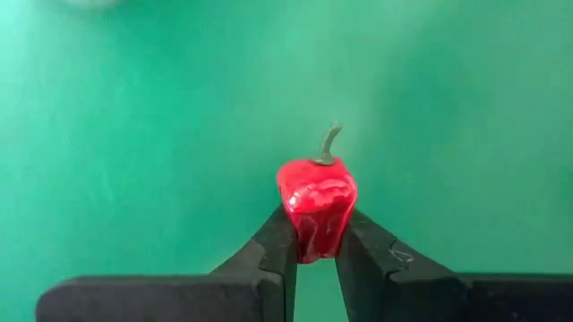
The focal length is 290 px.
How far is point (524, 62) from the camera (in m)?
0.154
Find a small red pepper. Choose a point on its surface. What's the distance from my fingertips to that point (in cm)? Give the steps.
Where the fingertips would meet: at (316, 214), depth ≈ 11.0 cm
Small red pepper: at (316, 207), depth ≈ 8.5 cm
Ahead = object depth − fingertip depth = 8.5 − 11.0 = -2.5 cm
Right of the fingertips ≈ -0.2 cm
Down from the fingertips ≈ -0.6 cm
Straight-line distance = √(ahead² + right² + down²) = √((-2.5)² + (-0.2)² + (-0.6)²) = 2.6 cm
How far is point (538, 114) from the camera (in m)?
0.153
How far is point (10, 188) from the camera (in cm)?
13.3
